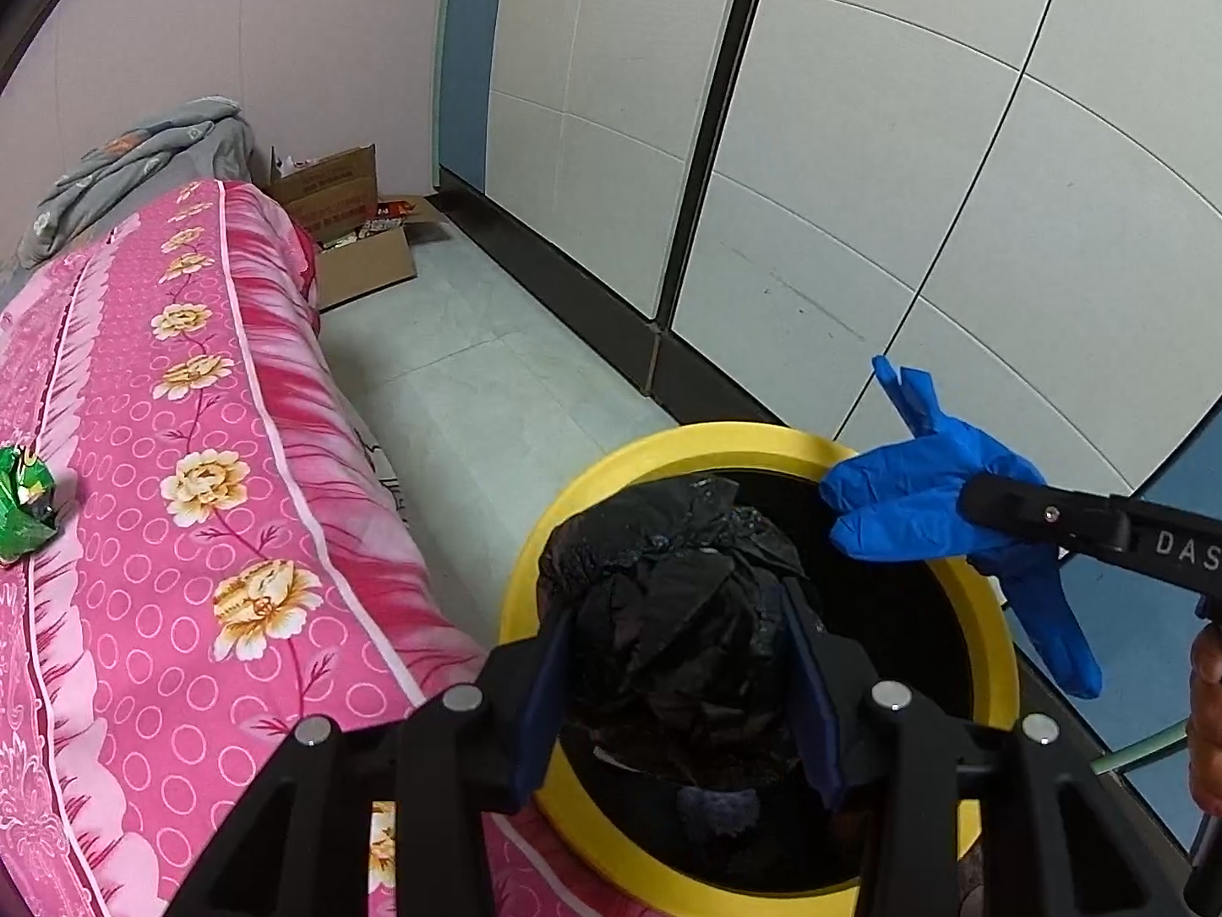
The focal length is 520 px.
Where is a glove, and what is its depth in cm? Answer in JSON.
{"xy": [894, 494], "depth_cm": 19.0}
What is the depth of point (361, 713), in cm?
14.0
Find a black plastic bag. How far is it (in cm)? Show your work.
Position in the image: (668, 575)
Edges: (574, 628), (786, 635)
Span in the image = √((786 − 574)² + (635 − 628)²) = 212 px
Real span ≈ 4.4 cm
Depth = focal length × real span ÷ span in the image = 520 × 4.4 ÷ 212 = 10.8 cm
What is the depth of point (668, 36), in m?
0.597
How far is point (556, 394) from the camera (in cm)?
106.1
